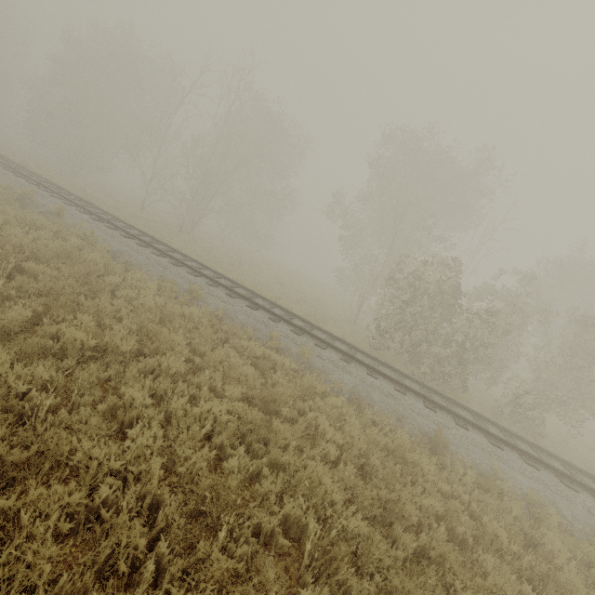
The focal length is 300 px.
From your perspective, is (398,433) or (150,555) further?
(398,433)

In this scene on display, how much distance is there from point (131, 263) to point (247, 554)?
10.2 metres

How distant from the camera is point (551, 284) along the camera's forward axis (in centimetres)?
2150

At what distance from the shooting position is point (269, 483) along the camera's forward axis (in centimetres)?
396

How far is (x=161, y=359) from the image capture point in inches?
225

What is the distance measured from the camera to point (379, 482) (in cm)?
541

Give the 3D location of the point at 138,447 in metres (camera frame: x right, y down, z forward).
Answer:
(-2.03, 1.91, 3.79)

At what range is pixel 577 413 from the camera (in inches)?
551

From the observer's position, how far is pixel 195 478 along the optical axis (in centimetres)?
362

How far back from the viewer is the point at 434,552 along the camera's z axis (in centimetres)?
419

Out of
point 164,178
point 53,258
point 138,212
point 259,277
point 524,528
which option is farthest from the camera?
point 164,178

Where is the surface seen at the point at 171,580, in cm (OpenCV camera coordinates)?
(-118, 264, 278)

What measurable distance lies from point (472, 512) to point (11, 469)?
7547 mm

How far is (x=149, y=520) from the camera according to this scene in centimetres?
339

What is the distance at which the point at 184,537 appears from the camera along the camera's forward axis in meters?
3.21

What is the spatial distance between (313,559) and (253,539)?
0.77m

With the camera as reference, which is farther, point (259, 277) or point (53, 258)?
point (259, 277)

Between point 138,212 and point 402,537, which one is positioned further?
point 138,212

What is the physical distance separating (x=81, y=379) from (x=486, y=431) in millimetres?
10683

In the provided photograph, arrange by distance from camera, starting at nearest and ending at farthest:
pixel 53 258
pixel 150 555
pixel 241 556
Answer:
pixel 150 555 → pixel 241 556 → pixel 53 258

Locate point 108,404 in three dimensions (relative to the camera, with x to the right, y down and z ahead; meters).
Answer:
(-2.83, 1.61, 4.45)
